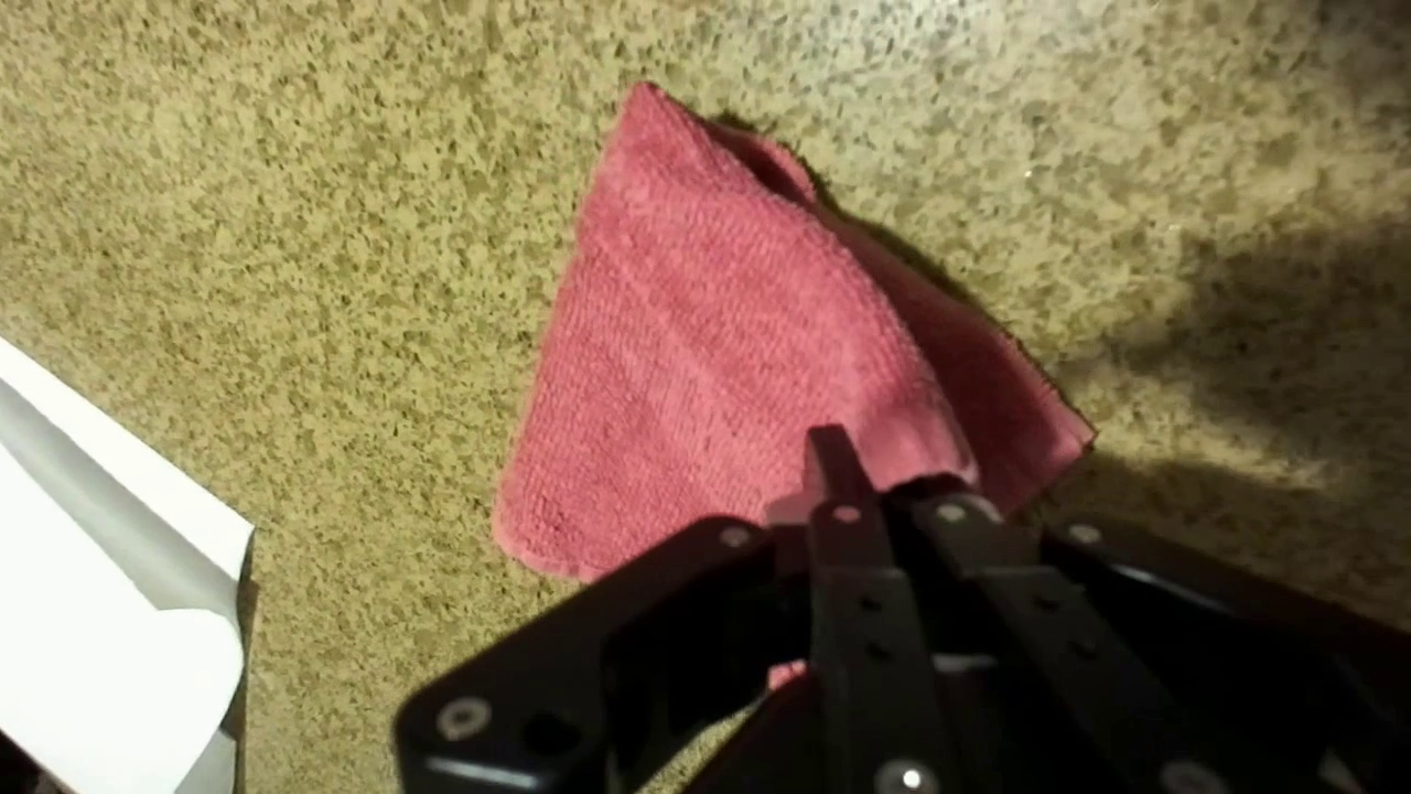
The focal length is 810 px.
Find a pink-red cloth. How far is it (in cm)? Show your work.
Location: (746, 326)
Edge pixels: (554, 311), (1028, 499)
Apparent size = √((1028 - 554)² + (499 - 311)²) = 510 px
Real size ≈ 14.7 cm
Distance from the camera = focal length × real size / apparent size = 810 × 14.7 / 510 = 23.3 cm
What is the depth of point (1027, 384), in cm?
20.6
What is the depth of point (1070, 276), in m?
0.20
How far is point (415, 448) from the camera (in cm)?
32.1
